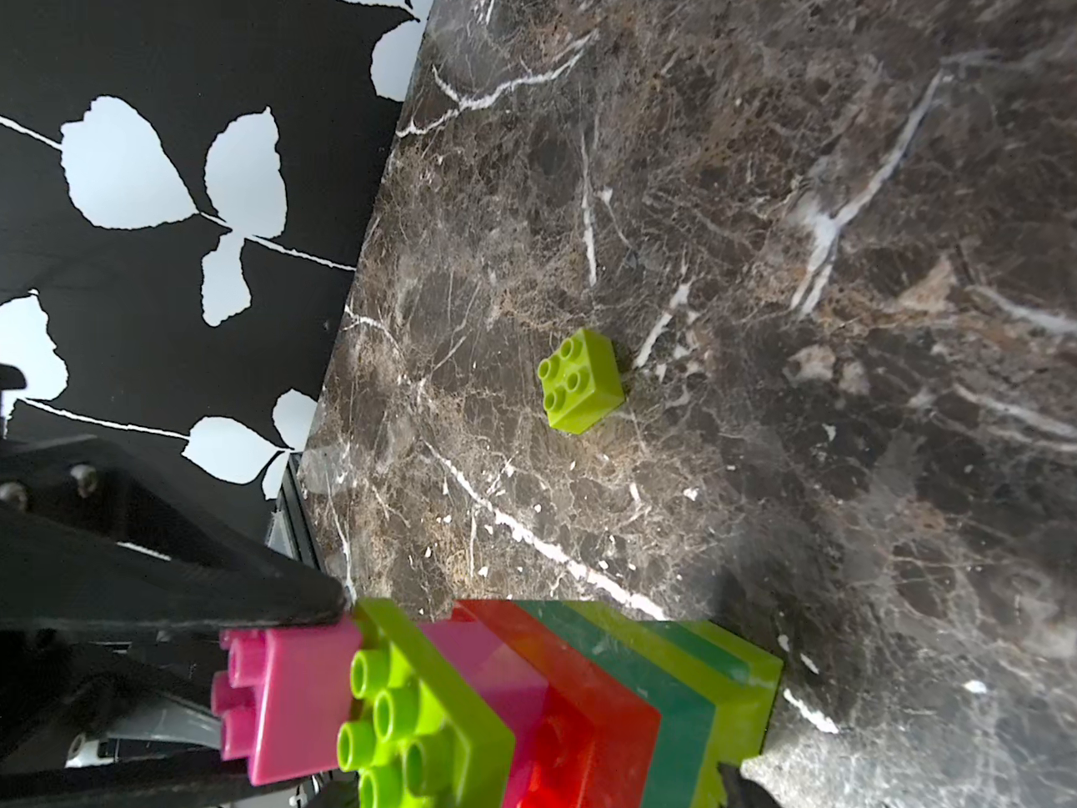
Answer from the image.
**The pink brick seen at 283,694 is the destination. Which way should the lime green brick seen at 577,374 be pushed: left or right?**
Left.

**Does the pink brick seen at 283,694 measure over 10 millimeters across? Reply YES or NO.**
YES.

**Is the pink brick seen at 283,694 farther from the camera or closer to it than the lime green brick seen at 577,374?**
Closer.

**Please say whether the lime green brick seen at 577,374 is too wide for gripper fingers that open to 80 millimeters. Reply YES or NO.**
NO.

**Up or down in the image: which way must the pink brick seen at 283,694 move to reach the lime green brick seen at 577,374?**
Up.

